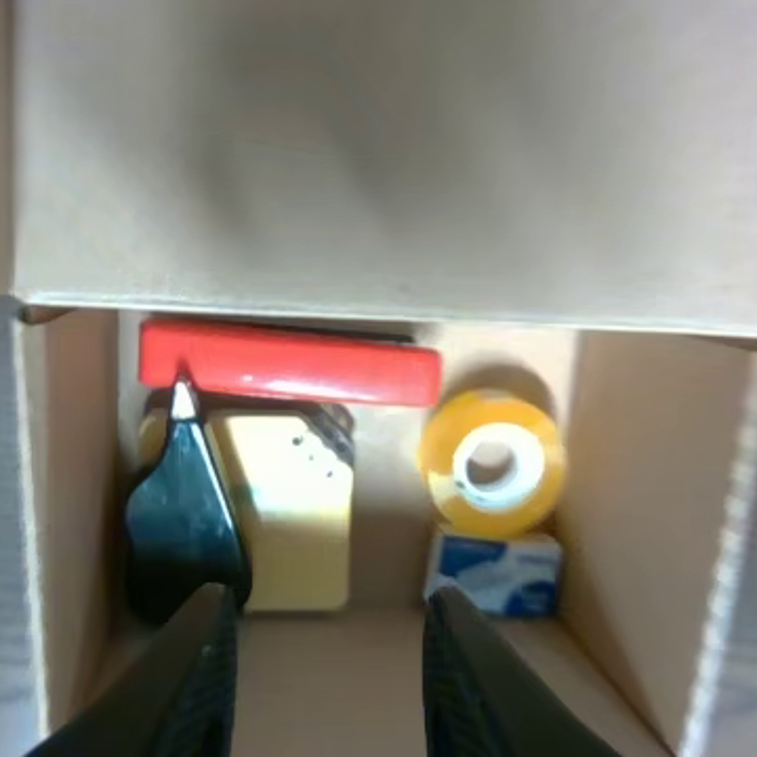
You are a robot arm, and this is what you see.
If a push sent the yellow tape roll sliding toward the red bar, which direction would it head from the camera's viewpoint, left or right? Left
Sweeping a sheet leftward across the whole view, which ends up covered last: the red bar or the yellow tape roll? The red bar
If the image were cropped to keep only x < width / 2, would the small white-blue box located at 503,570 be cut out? Yes
